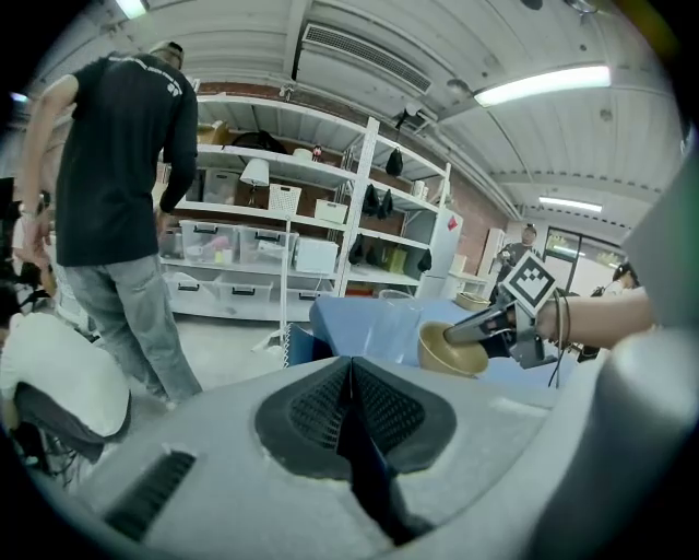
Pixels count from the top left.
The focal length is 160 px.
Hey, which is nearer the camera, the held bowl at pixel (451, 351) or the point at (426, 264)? the held bowl at pixel (451, 351)
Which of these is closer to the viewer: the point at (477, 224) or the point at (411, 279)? the point at (411, 279)
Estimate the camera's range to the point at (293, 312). 134 cm
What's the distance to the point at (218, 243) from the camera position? 97 cm
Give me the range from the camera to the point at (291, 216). 117 cm
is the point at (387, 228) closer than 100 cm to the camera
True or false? false
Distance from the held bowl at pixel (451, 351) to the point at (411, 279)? 170 cm
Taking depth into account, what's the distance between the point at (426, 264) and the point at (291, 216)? 141 cm
